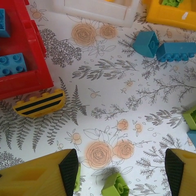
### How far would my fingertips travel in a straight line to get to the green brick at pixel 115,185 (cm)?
15.0 cm

